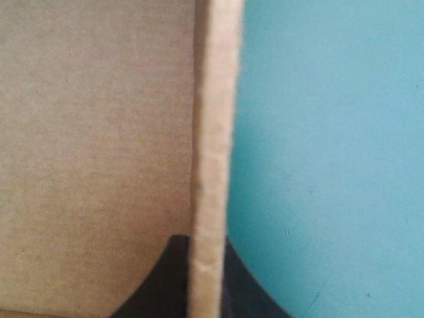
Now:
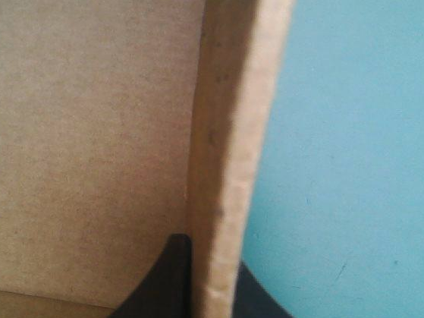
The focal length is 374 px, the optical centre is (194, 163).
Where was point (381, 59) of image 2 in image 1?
[357, 106]
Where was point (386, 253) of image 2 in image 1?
[358, 285]
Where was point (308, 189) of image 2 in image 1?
[287, 220]
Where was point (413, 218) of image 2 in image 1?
[385, 254]
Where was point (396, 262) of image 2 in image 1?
[368, 294]
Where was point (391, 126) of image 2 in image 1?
[365, 166]
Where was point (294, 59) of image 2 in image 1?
[279, 104]
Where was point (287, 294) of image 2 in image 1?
hidden
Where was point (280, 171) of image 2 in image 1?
[262, 202]
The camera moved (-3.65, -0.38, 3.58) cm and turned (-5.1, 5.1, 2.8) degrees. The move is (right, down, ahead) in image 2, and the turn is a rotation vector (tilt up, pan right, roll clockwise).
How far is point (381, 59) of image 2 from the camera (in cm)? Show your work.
Match in image 1: (357, 106)
Lens distortion: small
Corrected for the turn = (357, 106) rotated by (5.1, -5.1, -2.8) degrees = (318, 67)
Shift in x = 318 - 381 = -63 px
Pixels from centre = 318 - 194 = 124 px
Depth = (focal length * move right - pixels from centre * move ahead) / shift = (374 * (-3.65) - 124 * 3.58) / (-63) = (-1365.1 - 443.92) / (-63) = -1809.02 / (-63) = 28.7 cm
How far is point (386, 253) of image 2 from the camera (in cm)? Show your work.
Match in image 1: (358, 285)
Lens distortion: small
Corrected for the turn = (358, 285) rotated by (5.1, -5.1, -2.8) degrees = (321, 239)
Shift in x = 321 - 386 = -65 px
Pixels from centre = 321 - 194 = 127 px
Depth = (focal length * move right - pixels from centre * move ahead) / shift = (374 * (-3.65) - 127 * 3.58) / (-65) = (-1365.1 - 454.66) / (-65) = -1819.76 / (-65) = 28.0 cm
